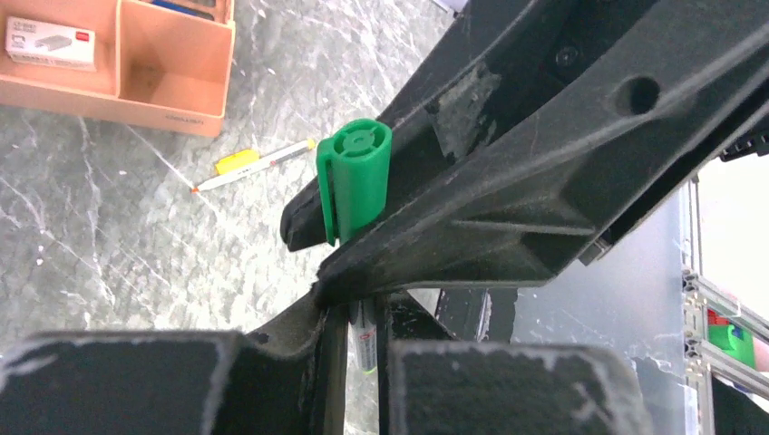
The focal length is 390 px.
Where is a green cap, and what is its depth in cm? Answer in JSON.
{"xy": [354, 153], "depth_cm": 7.4}
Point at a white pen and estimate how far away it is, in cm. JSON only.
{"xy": [306, 145], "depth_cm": 42.9}
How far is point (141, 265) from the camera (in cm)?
33.4
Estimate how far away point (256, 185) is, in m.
0.398
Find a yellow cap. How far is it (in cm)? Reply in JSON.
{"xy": [241, 159], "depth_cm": 38.9}
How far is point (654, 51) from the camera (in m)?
0.076
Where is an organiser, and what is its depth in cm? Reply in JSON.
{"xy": [159, 82], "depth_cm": 37.7}
